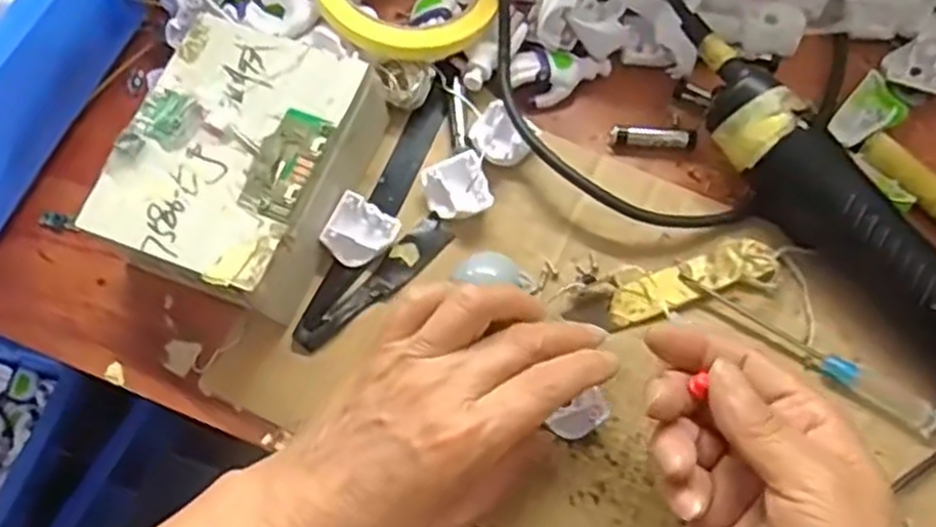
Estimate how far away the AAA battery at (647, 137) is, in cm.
40.6
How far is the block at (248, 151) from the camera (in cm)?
37.9
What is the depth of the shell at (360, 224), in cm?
38.6
